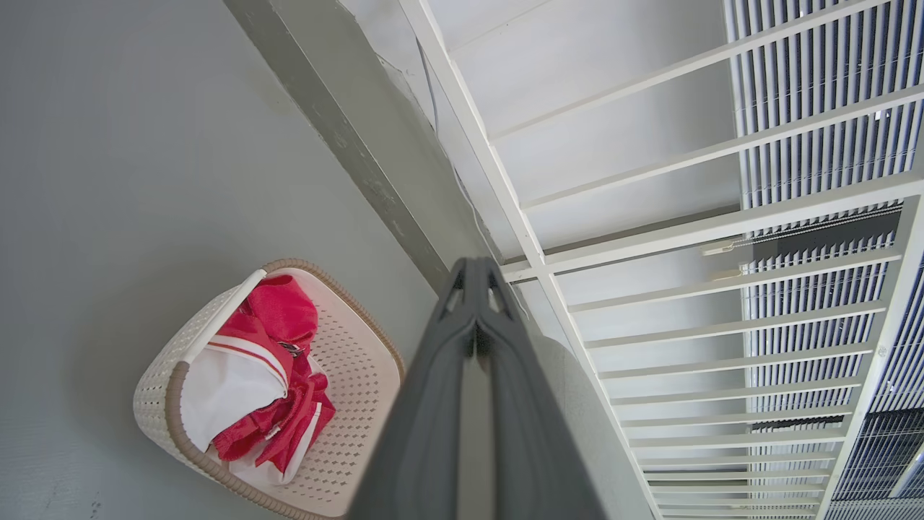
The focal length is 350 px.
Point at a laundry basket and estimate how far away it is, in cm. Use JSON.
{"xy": [354, 354], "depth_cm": 53.1}
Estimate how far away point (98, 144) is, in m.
0.371
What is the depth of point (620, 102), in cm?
89.8
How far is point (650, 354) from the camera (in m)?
1.197
